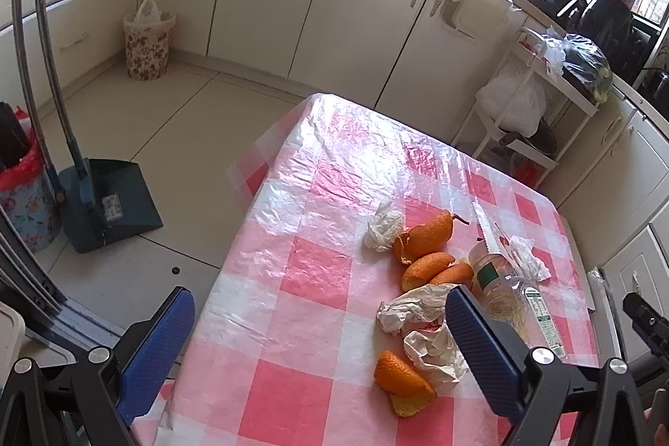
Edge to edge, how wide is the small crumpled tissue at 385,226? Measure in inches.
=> I'd put it at 1.3 inches.
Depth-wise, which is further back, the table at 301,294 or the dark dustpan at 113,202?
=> The more distant is the dark dustpan.
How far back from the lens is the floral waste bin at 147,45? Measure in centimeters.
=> That's 94.5 centimeters.
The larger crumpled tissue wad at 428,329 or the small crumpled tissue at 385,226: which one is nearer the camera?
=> The larger crumpled tissue wad, it seems.
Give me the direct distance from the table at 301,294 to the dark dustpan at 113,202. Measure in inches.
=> About 26.5 inches, straight-line.
